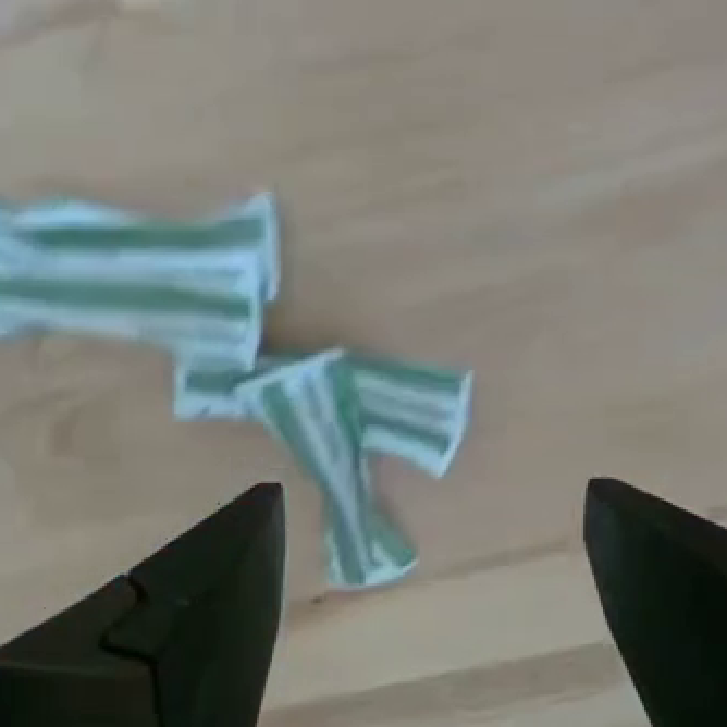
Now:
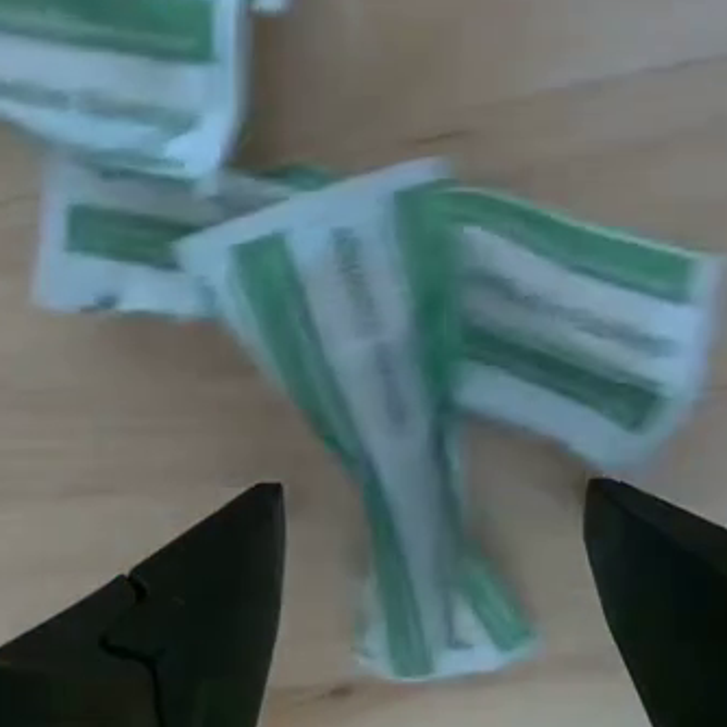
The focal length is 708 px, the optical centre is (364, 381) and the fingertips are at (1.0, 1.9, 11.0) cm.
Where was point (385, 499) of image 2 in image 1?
[333, 493]
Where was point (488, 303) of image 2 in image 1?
[371, 402]
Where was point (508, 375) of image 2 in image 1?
[383, 432]
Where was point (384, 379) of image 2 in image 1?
[329, 438]
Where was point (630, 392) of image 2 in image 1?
[438, 436]
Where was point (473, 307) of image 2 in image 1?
[364, 405]
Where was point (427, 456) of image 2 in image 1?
[351, 471]
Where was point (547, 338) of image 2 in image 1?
[398, 415]
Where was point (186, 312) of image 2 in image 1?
[238, 413]
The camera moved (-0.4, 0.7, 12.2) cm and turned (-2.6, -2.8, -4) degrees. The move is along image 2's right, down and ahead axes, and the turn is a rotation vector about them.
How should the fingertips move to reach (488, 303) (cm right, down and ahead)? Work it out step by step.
Match in image 1: (371, 402)
Lens distortion: small
With the camera's turn undone = (371, 402) rotated by (2.6, 2.8, 4) degrees = (405, 372)
Disparity in x = 405 − 488 = -83 px
Pixels from centre = 405 − 364 = 41 px
Depth = (focal length × move right − pixels from centre × move ahead) / disparity = (708 × (-0.4) − 41 × 12.2) / (-83) = (-283.2 − 500.2) / (-83) = -783.4 / (-83) = 9.4 cm
Right of the camera = (x − centre x) × depth / focal length = (488 − 364) × 9.4 / 708 = 1.6 cm
Down from the camera = (y − centre y) × depth / focal length = (303 − 381) × 9.4 / 708 = -1.0 cm
Offset = (right, down, depth) − fingertips = (1.6, -1.0, 9.4) − (1.0, 1.9, 11.0) = (0.6, -2.9, -1.6) cm
Between the fingers? no
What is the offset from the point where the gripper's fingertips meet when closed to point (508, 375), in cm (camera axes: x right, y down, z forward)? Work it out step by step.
Match in image 1: (383, 432)
Lens distortion: small
With the camera's turn undone = (383, 432) rotated by (2.6, 2.8, 4) degrees = (415, 402)
Disparity in x = 415 − 508 = -93 px
Pixels from centre = 415 − 364 = 51 px
Depth = (focal length × move right − pixels from centre × move ahead) / disparity = (708 × (-0.4) − 51 × 12.2) / (-93) = (-283.2 − 622.2) / (-93) = -905.4 / (-93) = 9.7 cm
Right of the camera = (x − centre x) × depth / focal length = (508 − 364) × 9.7 / 708 = 2.0 cm
Down from the camera = (y − centre y) × depth / focal length = (375 − 381) × 9.7 / 708 = -0.1 cm
Offset = (right, down, depth) − fingertips = (2.0, -0.1, 9.7) − (1.0, 1.9, 11.0) = (1.0, -2.0, -1.3) cm
Between the fingers? no
